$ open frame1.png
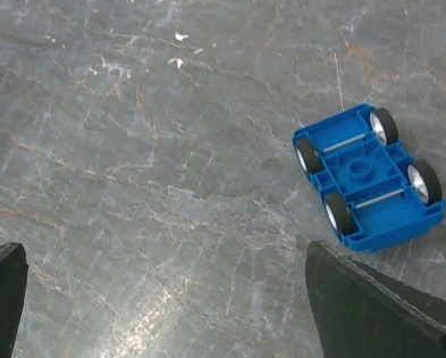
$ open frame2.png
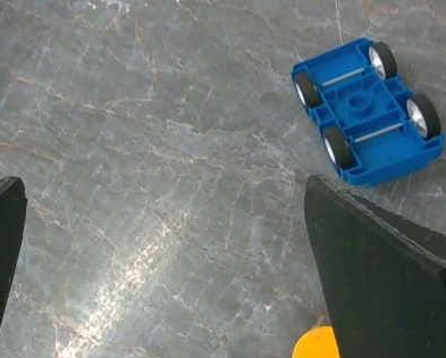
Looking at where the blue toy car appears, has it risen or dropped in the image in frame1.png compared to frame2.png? dropped
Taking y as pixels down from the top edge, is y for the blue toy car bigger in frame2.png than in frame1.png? no
